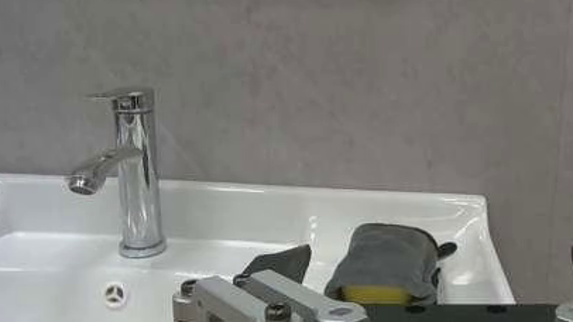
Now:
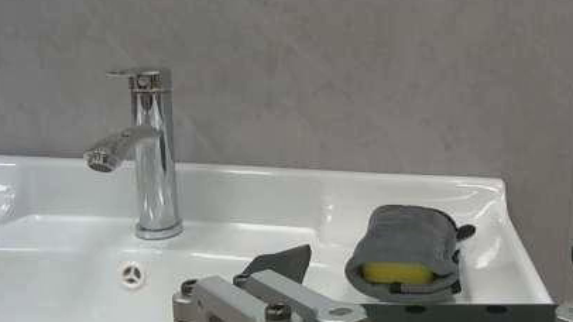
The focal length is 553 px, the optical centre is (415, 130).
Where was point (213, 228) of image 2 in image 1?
[197, 245]
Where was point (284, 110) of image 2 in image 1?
[267, 128]
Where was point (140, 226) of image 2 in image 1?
[123, 244]
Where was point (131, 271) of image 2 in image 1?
[114, 291]
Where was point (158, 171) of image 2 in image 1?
[142, 188]
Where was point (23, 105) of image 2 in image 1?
[7, 122]
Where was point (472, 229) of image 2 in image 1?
[453, 247]
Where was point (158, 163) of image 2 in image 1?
[142, 180]
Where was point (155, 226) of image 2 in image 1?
[139, 244]
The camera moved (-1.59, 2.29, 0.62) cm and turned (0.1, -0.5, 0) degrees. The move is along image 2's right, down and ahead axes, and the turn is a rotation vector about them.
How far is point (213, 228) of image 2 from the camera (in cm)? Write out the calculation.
Same point in image 1: (197, 245)
Lens distortion: small
Without the rotation = (197, 245) rotated by (-0.1, 0.5, 0) degrees = (202, 246)
Parallax in y = 246 - 228 = 18 px
Pixels from centre = 246 - 130 = 116 px
Depth = (focal length * move down - pixels from centre * move ahead) / parallax = (553 * 2.29 - 116 * 0.62) / 18 = (1266.37 - 71.92) / 18 = 1194.45 / 18 = 66.4 cm
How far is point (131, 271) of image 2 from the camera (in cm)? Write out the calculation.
Same point in image 1: (114, 291)
Lens distortion: small
Without the rotation = (114, 291) rotated by (-0.1, 0.5, 0) degrees = (120, 291)
Parallax in y = 291 - 271 = 20 px
Pixels from centre = 291 - 130 = 161 px
Depth = (focal length * move down - pixels from centre * move ahead) / parallax = (553 * 2.29 - 161 * 0.62) / 20 = (1266.37 - 99.82) / 20 = 1166.55 / 20 = 58.3 cm
